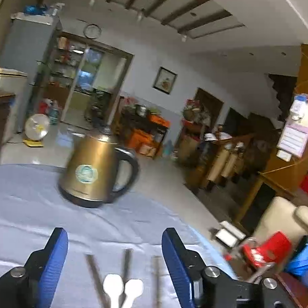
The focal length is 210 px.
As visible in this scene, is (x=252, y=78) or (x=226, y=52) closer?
(x=226, y=52)

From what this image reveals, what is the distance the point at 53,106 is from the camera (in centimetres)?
389.9

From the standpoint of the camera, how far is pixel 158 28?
390.6 cm

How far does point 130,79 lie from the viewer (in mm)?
4617

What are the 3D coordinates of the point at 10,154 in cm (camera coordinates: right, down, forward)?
(-152.2, -3.5, 184.7)

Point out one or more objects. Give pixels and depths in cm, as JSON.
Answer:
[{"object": "gold electric kettle", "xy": [96, 173], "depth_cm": 54.4}, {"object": "red stool", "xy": [265, 247], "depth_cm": 156.4}, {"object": "blurred stick", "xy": [157, 288], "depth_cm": 37.3}]

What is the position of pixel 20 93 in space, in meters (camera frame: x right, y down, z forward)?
(-1.554, -0.792, 2.045)

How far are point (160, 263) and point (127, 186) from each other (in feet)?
0.823

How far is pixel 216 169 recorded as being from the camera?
342.0cm

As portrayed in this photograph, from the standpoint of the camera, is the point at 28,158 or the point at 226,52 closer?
the point at 28,158

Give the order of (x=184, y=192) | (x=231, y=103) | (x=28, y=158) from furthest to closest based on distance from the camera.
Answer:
1. (x=231, y=103)
2. (x=184, y=192)
3. (x=28, y=158)

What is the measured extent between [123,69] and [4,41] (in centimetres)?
283.2

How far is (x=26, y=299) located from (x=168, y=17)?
4.219 meters

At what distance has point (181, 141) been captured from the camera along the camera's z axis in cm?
544.1

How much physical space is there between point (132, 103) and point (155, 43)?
1613 millimetres

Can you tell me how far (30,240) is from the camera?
334 mm

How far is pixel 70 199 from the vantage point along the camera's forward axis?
543 mm

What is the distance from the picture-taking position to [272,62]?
3.428 metres
